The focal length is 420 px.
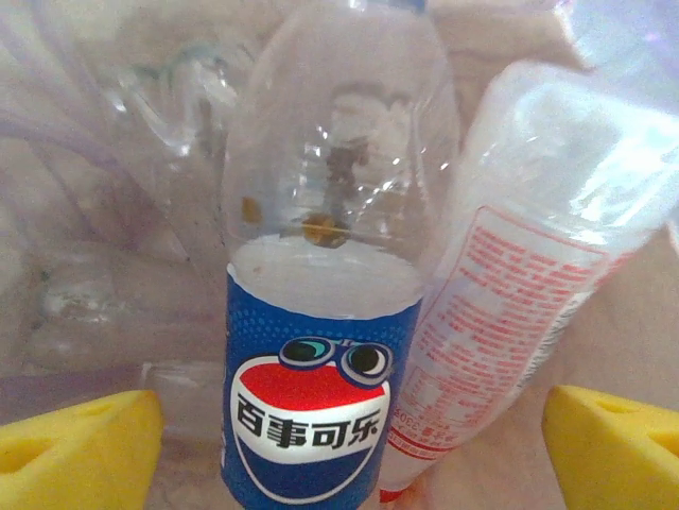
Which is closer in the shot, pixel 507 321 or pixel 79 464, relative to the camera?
pixel 79 464

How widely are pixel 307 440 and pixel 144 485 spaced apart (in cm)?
3.9

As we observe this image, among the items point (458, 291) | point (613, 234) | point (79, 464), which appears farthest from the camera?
point (458, 291)

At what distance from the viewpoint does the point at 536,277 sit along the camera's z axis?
10.5 centimetres

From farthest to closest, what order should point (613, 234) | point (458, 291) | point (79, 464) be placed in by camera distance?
point (458, 291) > point (613, 234) > point (79, 464)

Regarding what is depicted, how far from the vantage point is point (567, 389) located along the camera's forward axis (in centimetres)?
8.5

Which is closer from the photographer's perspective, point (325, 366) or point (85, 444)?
point (85, 444)

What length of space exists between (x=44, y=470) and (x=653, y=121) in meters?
0.131

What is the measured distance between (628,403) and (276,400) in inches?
3.07

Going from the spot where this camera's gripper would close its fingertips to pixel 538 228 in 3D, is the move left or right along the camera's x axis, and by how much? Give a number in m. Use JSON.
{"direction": "right", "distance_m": 0.046}

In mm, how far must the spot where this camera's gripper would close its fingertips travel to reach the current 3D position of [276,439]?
30

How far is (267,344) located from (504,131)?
79 mm

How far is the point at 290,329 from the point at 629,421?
7.0 centimetres

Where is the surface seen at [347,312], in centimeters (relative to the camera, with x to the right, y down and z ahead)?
(0.1, 1.4, 10.1)

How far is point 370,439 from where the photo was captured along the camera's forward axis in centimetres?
11.8

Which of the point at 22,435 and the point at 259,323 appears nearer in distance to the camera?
the point at 22,435

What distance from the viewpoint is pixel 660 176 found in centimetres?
9.2

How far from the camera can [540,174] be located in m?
0.100

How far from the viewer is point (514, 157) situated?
10.2cm

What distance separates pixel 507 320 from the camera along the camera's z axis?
114mm

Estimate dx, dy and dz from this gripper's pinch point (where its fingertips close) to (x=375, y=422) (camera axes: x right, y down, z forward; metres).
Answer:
(0.007, 0.011, 0.023)

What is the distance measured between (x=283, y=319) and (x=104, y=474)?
4.6 cm

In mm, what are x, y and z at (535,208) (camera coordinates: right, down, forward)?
(46, -11, 100)

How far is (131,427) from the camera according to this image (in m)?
0.081

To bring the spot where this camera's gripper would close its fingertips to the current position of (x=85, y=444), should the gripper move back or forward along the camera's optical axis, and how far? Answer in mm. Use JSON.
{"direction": "back", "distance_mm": 24}

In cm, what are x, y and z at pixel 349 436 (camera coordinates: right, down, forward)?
(0.1, 4.9, 11.2)

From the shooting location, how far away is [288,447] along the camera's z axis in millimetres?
111
